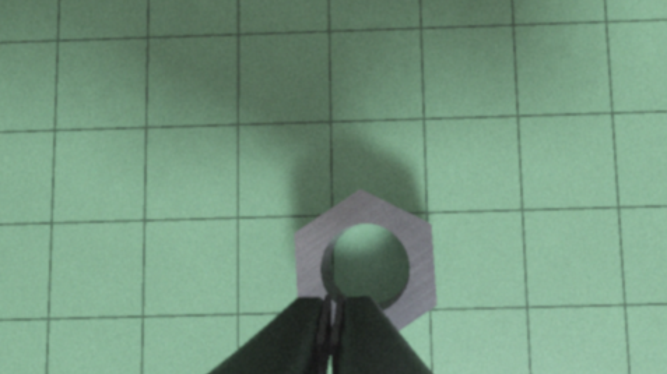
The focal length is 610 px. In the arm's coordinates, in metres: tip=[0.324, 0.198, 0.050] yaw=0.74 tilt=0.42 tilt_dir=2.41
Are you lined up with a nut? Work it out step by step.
Nut: at (374, 212)
Spot straight below the gripper: (356, 289)
Offset right in the image ~ 0.005 m
Offset up in the image ~ 0.019 m
Image right, in the arm's axes = (cos(yaw), sin(yaw)) = (cos(0.74), sin(0.74)) = (0.738, 0.674)
Image up, in the arm's axes = (-sin(yaw), cos(yaw)) = (-0.674, 0.738)
Move = offset right * image right + offset up * image up = 0.005 * (0.738, 0.674) + 0.019 * (-0.674, 0.738) = (-0.009, 0.017) m
Goal = tip + move = (0.324, 0.198) + (-0.009, 0.017) = (0.315, 0.215) m
Distance to move = sqrt((-0.009)**2 + 0.017**2) = 0.019 m
Lined up (within 0.02 m)? 0.019 < 0.02, so yes
